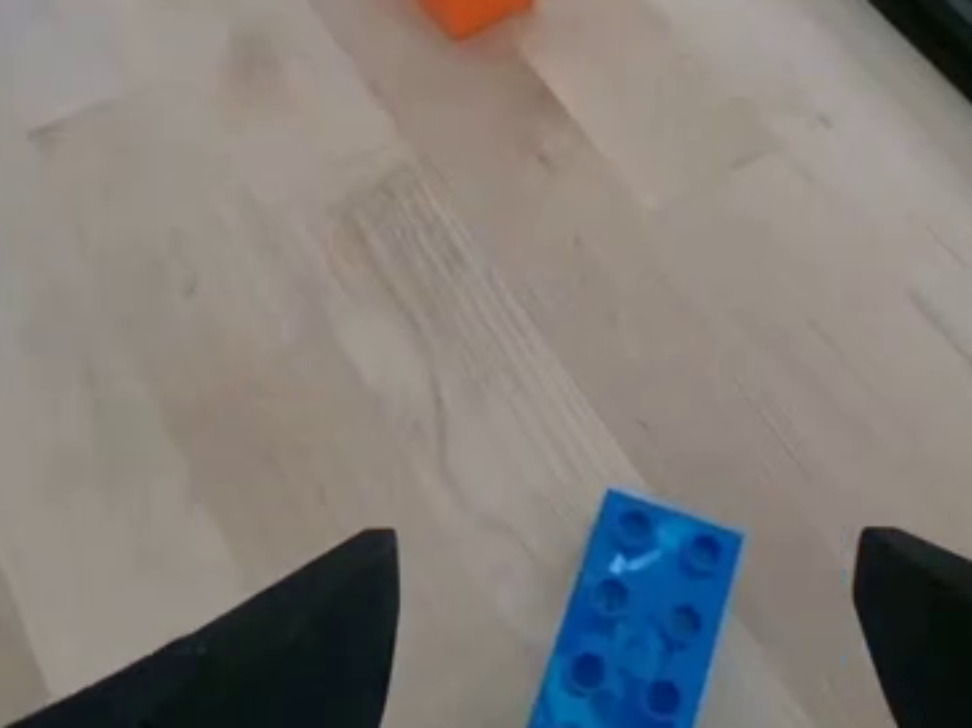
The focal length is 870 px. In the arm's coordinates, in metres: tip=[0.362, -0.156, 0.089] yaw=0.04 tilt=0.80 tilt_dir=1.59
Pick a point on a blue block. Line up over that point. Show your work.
Blue block: pixel (626, 651)
Going straight down, the gripper lands at: (587, 661)
Offset right in the image ≈ 0.009 m
Offset up in the image ≈ 0.003 m
Image right, in the arm's axes = (cos(yaw), sin(yaw)) = (cos(0.04), sin(0.04)) = (0.999, 0.040)
Image up, in the arm's axes = (-sin(yaw), cos(yaw)) = (-0.040, 0.999)
Move = offset right * image right + offset up * image up = 0.009 * (0.999, 0.040) + 0.003 * (-0.040, 0.999) = (0.009, 0.003) m
New position = tip + move = (0.362, -0.156) + (0.009, 0.003) = (0.371, -0.153) m
Distance to move = sqrt(0.009^2 + 0.003^2) = 0.009 m
Lined up to begin with (within 0.02 m)? 0.009 < 0.02, so yes
